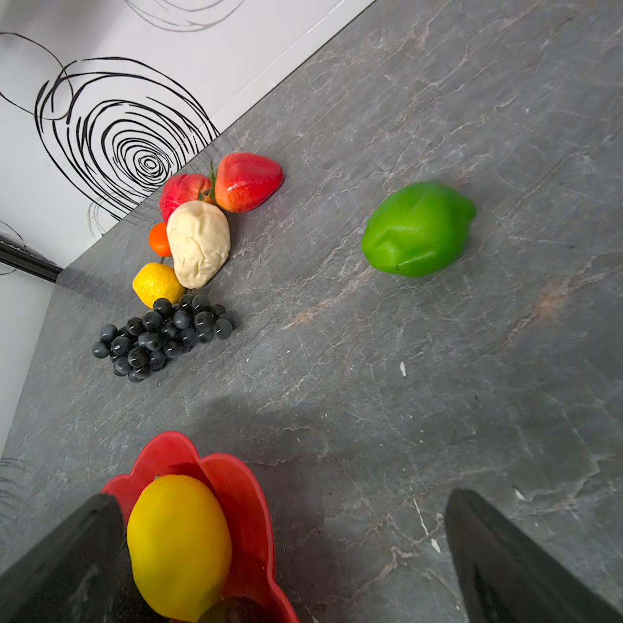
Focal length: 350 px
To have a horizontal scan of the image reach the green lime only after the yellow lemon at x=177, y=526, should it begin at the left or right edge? Left
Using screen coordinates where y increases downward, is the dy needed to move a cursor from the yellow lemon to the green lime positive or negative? Negative
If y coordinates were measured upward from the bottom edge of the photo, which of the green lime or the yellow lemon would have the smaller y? The yellow lemon
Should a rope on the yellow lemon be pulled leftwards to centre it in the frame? No
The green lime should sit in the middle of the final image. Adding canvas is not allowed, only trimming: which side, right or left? Left
